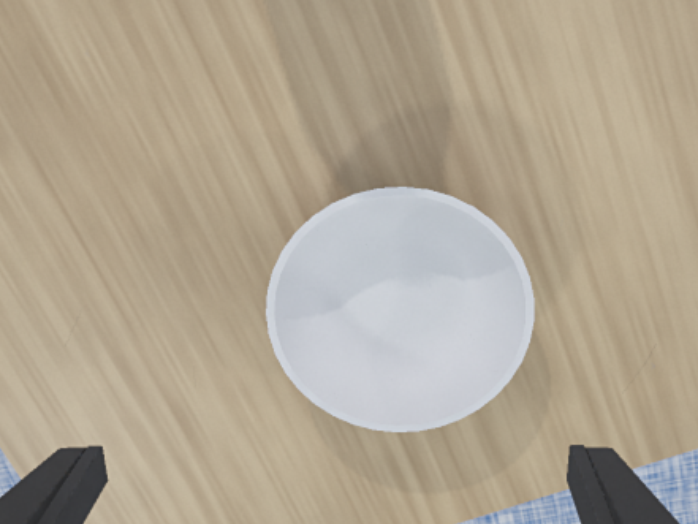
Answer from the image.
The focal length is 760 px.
The estimated distance from the bowl at x=399, y=309 to the spot at pixel x=352, y=330 is 2.1 cm.
Measured from the camera, the closer of the spot at pixel x=386, y=505 and the spot at pixel x=692, y=75 is the spot at pixel x=692, y=75.
The camera sees the bowl at x=399, y=309 at a depth of 30.2 cm.
By my estimate, the spot at pixel x=500, y=482 is 33.3 cm from the camera.
The distance between the camera and the spot at pixel x=138, y=279 comes out to 31.0 cm.
The distance separating the spot at pixel x=386, y=505 and the spot at pixel x=500, y=482 is roughly 5.2 cm.
The spot at pixel x=352, y=330 lies at roughly 30.7 cm from the camera.
In camera coordinates, the spot at pixel x=605, y=144 has a depth of 27.8 cm.
